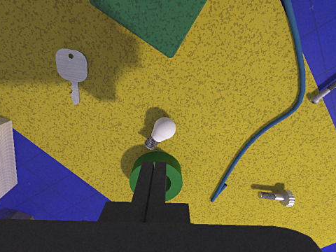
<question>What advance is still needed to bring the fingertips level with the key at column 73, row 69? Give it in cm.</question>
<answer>6.1</answer>
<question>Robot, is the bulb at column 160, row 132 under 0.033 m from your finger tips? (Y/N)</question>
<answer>N</answer>
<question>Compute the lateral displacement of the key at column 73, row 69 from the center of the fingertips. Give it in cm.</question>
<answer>left by 7.5</answer>
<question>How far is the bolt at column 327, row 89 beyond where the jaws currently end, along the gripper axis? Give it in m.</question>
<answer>0.064</answer>
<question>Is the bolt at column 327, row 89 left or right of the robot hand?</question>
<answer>right</answer>
